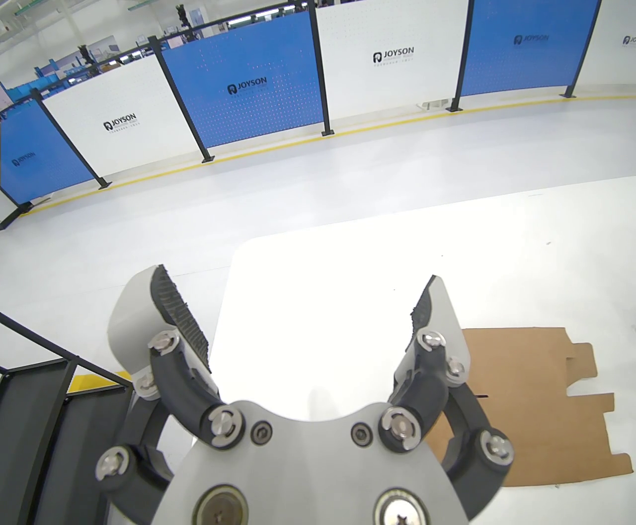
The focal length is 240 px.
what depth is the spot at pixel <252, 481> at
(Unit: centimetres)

5.2 cm.

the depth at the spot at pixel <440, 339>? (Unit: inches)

3.4 in.

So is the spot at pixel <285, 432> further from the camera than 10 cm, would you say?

No.

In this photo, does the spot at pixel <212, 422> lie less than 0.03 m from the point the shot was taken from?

No.

